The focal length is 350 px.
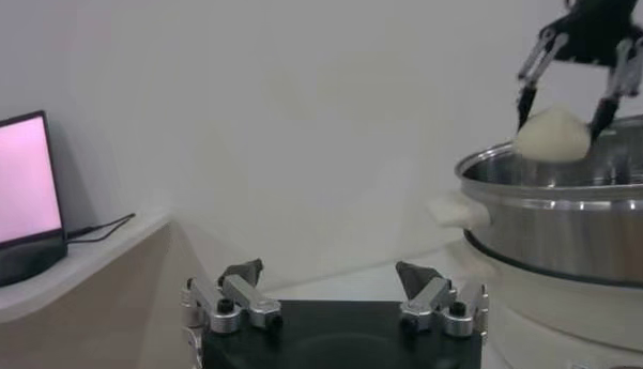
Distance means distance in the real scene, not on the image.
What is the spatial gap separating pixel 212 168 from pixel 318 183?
0.203 metres

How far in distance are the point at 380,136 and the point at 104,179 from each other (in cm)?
53.6

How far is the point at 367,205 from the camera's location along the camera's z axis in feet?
2.202

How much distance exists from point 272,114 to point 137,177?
0.290 metres

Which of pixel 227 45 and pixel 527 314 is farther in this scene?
pixel 227 45

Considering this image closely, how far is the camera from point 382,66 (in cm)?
61.8

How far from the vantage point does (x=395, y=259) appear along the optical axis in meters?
0.691

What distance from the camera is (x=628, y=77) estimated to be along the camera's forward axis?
32.2 cm

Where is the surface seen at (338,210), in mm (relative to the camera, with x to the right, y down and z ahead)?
(32, 49, 675)

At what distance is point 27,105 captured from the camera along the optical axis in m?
0.654

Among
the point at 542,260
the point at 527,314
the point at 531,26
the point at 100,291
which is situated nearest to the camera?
the point at 542,260

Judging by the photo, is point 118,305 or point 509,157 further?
point 118,305

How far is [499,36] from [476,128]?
15.9 cm

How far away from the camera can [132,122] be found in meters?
0.653

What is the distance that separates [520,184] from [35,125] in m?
0.806

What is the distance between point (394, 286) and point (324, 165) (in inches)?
9.70

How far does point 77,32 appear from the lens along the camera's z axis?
0.626 m

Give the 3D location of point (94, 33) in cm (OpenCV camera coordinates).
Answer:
(-41.2, -27.3, 62.5)

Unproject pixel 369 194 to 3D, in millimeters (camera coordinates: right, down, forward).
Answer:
(91, 18, 666)

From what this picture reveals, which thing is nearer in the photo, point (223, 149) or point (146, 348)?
point (223, 149)

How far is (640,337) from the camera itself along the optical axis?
25.4 centimetres

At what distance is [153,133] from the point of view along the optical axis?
656 mm

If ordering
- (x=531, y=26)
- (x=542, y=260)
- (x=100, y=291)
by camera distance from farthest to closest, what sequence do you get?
(x=100, y=291), (x=531, y=26), (x=542, y=260)
